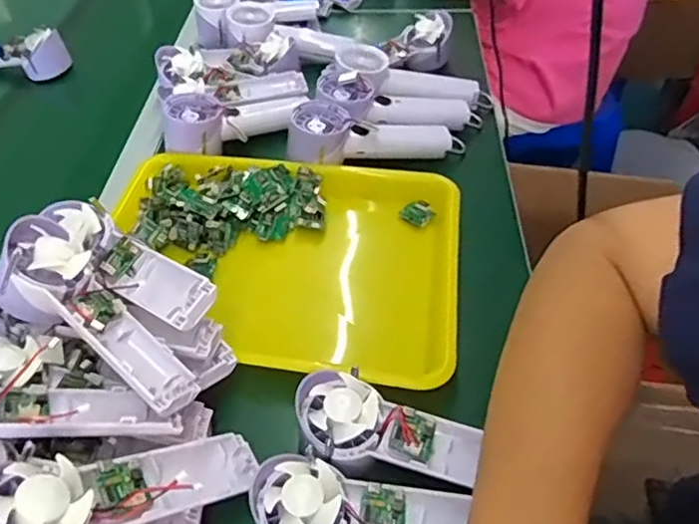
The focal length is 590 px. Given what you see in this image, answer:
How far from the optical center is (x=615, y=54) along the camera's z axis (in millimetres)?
1032

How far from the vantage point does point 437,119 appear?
68.2cm

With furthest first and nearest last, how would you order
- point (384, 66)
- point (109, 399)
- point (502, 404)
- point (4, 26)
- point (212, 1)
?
point (4, 26) → point (212, 1) → point (384, 66) → point (109, 399) → point (502, 404)

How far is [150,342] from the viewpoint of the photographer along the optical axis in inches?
16.08

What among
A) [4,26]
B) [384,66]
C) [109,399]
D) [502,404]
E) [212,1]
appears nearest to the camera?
[502,404]

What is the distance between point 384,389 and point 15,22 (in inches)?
62.98

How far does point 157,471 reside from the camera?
0.364m

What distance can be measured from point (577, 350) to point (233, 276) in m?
0.323

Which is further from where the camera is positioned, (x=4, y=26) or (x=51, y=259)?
(x=4, y=26)

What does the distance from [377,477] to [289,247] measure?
0.819 ft

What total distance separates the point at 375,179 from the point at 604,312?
315 mm

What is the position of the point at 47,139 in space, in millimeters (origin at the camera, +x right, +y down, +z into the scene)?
(-428, -173, 814)

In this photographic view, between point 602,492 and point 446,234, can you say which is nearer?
point 446,234

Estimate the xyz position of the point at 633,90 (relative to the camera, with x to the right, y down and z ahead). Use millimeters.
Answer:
(733, -446, 1597)

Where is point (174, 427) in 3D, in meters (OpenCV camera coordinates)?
(-0.113, 0.107, 0.376)

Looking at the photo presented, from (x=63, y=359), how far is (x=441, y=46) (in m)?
0.586

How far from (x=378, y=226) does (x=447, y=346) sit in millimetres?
162

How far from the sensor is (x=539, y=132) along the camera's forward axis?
108.4 centimetres

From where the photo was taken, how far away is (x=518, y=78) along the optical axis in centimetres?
103.9

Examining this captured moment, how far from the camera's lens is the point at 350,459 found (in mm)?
399

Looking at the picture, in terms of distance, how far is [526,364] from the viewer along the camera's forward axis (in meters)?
0.339

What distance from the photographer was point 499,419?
0.332 m

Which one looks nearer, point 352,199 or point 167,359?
point 167,359
